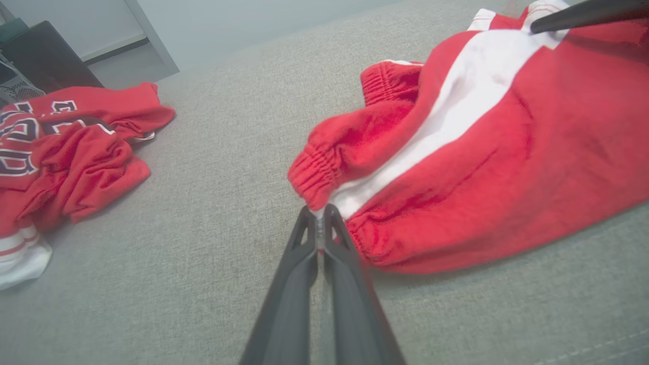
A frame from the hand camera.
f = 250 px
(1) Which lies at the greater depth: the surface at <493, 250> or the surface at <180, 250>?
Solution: the surface at <180, 250>
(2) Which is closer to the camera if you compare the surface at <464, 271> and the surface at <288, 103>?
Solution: the surface at <464, 271>
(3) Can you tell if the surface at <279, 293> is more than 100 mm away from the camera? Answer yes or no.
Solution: no
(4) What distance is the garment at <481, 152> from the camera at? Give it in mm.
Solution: 115 mm
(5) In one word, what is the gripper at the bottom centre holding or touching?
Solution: Clothing
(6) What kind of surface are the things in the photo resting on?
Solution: Grey, fabric-like surface
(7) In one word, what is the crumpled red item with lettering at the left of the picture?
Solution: Jersey
